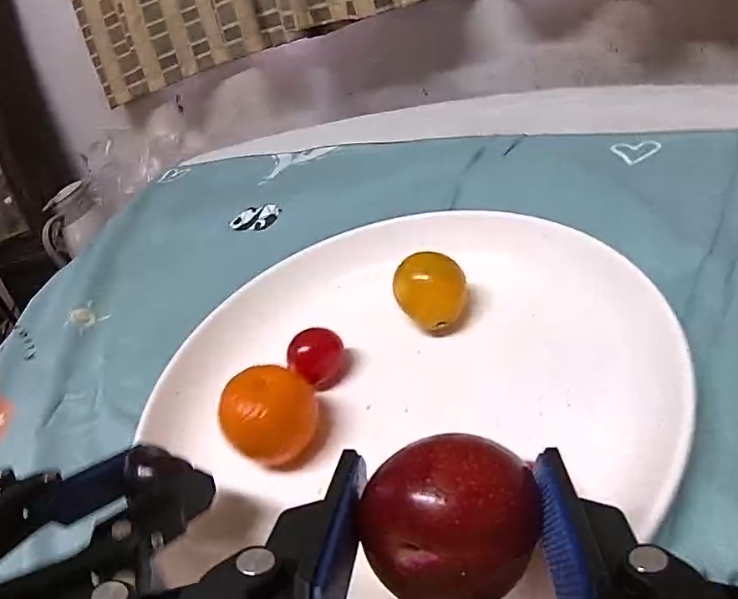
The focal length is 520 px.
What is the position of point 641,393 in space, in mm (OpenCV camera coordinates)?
(106, 36, 180)

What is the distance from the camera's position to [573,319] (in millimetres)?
231

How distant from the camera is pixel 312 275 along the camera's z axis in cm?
31.2

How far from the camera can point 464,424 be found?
0.703 feet

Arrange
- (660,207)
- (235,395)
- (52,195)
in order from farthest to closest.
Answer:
(52,195) > (660,207) > (235,395)

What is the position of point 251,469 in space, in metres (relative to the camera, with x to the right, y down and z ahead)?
(-0.058, 0.080, 0.233)

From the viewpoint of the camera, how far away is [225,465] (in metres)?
0.240

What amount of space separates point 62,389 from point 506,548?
371mm

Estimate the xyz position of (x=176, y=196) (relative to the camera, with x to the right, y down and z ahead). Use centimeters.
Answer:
(-23.9, -12.7, 59.5)

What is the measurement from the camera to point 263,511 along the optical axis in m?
0.212

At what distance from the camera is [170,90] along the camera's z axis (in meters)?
1.194

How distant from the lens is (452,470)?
0.321 feet

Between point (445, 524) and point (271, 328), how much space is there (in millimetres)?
223

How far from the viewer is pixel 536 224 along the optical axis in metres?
0.267

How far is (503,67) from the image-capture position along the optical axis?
0.923 m

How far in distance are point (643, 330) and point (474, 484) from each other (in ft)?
0.458

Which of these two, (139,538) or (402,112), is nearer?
(139,538)

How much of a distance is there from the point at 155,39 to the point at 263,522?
115.8 cm

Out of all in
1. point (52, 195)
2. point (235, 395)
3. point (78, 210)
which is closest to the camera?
point (235, 395)

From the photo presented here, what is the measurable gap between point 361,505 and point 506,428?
0.390 feet

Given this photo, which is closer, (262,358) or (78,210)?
(262,358)

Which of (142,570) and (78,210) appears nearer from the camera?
(142,570)

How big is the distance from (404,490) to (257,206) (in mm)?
416
